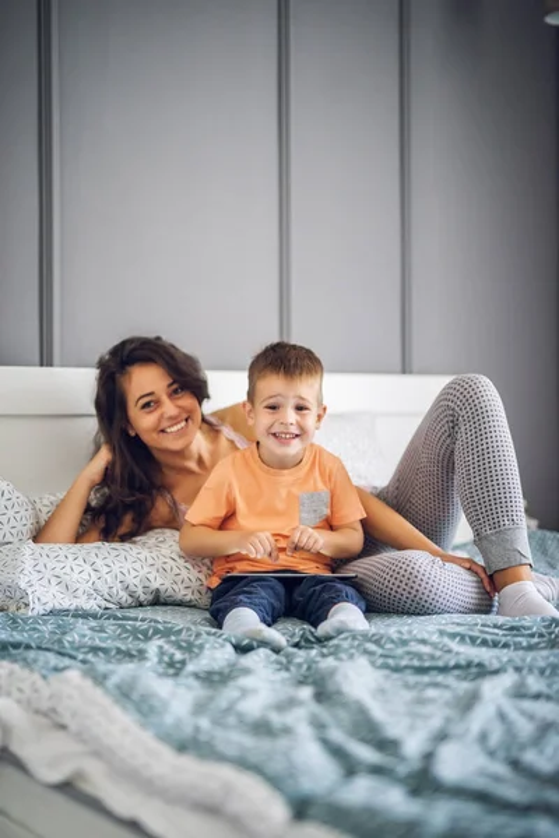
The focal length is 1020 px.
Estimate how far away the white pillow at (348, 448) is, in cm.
274.4
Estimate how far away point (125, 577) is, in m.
1.96
